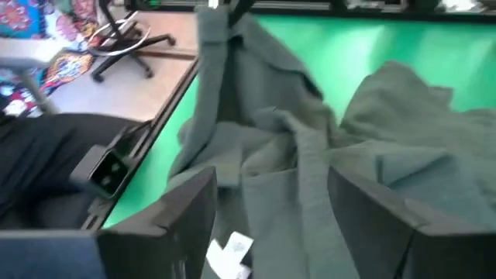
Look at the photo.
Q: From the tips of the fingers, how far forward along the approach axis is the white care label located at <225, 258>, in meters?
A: Roughly 0.09 meters ahead of the tips.
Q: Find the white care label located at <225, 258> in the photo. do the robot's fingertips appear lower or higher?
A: The robot's fingertips are higher in the photo.
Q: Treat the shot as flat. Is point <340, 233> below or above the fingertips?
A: In the shot, point <340, 233> is below the fingertips.
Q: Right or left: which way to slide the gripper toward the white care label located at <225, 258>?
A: Hmm, left.
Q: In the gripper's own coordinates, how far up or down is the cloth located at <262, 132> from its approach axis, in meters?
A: Go 0.04 meters down.
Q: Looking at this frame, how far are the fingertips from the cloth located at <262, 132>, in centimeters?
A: About 18 centimeters straight-line.
